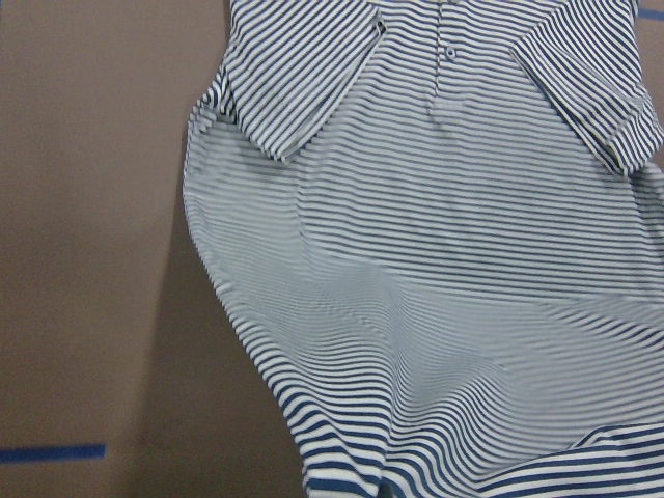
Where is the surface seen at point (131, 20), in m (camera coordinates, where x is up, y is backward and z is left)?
(0.183, -0.381, 0.159)

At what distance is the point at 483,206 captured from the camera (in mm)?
450

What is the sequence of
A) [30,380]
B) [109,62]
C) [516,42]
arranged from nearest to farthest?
[30,380], [109,62], [516,42]

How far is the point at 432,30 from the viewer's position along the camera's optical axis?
45.6 cm

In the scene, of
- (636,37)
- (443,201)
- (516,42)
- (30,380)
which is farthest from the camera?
(636,37)

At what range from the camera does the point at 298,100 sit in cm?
40.4

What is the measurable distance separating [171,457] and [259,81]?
1.002ft

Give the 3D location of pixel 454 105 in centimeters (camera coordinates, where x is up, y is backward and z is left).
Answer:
(13.7, -45.2, -11.5)

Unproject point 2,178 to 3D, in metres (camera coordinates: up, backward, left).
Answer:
(0.054, -0.353, 0.243)

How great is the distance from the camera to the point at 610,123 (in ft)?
1.572

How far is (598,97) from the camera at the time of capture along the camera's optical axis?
1.573 feet

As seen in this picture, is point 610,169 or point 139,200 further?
point 610,169

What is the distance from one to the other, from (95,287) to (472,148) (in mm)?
345

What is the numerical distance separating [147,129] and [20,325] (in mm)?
175

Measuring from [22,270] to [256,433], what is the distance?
0.216 m

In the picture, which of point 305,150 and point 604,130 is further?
point 604,130

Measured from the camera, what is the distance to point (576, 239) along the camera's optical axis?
18.66 inches

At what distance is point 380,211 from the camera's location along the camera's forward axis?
425 mm

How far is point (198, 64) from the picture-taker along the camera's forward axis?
39.3 cm

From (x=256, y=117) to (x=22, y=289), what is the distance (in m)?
0.219

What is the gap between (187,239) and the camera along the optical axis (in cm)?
38.6

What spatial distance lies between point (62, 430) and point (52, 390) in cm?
3.0

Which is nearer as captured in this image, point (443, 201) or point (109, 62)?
point (109, 62)
